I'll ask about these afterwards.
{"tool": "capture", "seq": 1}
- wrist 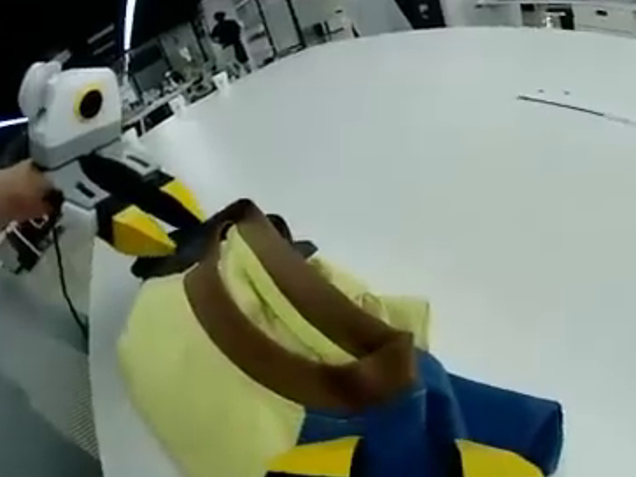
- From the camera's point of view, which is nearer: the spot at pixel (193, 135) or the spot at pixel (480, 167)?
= spot at pixel (480, 167)
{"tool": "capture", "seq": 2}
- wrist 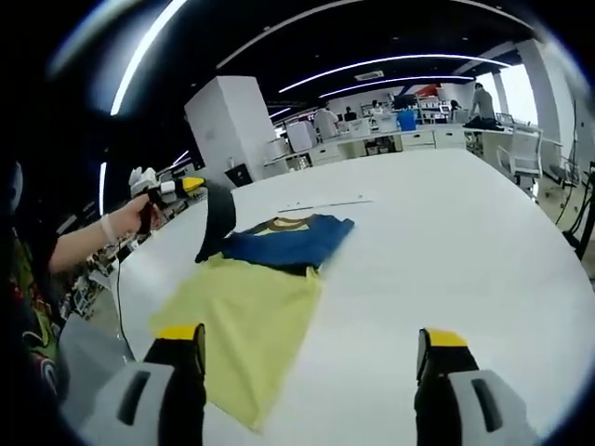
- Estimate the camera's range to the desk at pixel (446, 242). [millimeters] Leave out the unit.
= 251
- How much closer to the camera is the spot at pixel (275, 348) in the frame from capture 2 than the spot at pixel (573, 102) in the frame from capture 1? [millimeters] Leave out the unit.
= 156
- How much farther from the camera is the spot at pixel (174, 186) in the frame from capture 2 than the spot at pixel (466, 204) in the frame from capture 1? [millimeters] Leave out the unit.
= 48
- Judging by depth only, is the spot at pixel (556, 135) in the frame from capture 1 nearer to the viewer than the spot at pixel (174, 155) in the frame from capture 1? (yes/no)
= yes
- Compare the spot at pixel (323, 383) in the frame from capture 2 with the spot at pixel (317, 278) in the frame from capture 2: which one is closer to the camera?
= spot at pixel (323, 383) in the frame from capture 2
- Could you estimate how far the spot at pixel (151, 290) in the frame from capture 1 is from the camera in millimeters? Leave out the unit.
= 174
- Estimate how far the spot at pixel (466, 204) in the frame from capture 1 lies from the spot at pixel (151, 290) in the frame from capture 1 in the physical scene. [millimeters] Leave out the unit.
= 221
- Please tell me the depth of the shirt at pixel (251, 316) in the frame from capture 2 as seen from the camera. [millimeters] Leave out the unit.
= 249
